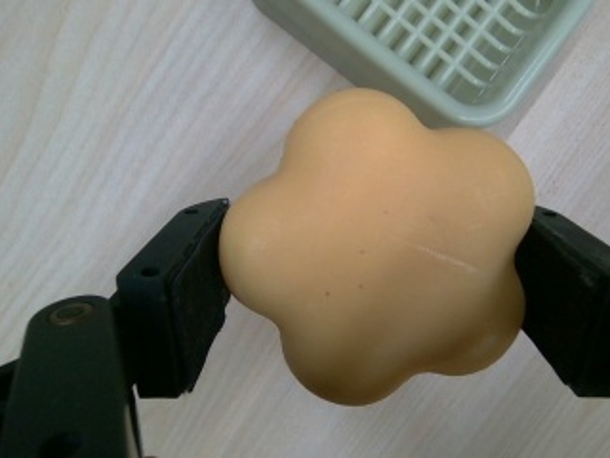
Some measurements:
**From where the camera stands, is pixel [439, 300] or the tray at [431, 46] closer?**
Pixel [439, 300].

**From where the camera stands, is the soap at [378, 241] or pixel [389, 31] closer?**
The soap at [378, 241].

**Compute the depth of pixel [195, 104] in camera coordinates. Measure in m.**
0.180 m.

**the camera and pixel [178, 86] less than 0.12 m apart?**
Nope.

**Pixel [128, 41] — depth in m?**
0.179 m.

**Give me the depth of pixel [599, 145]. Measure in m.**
0.178 m.

